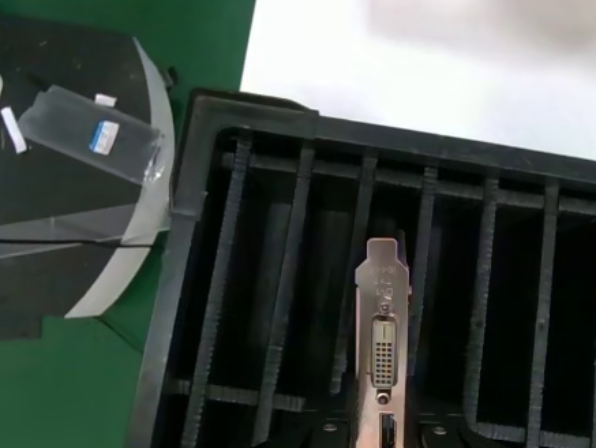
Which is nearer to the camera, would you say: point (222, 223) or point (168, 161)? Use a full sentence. Looking at point (222, 223) and point (168, 161), what sits nearer the lens is point (222, 223).
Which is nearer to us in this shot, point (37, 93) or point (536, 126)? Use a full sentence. From the camera's viewpoint, the closer of point (37, 93) and point (536, 126) is point (536, 126).
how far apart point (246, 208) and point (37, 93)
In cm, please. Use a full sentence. The 3D distance between point (246, 208) and point (37, 93) comes to 76.2cm.
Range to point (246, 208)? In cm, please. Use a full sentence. Point (246, 208) sits 35.3cm from the camera.
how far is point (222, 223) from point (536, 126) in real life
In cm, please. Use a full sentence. The estimated distance from point (222, 223) to point (536, 126) is 30.4cm.
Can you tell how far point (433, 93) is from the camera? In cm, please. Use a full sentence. Point (433, 93) sits 46.8cm from the camera.
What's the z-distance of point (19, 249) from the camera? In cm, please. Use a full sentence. The camera sees point (19, 249) at a depth of 92.3cm.
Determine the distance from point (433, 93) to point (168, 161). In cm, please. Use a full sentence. distance from point (433, 93) to point (168, 161) is roughly 61.0cm
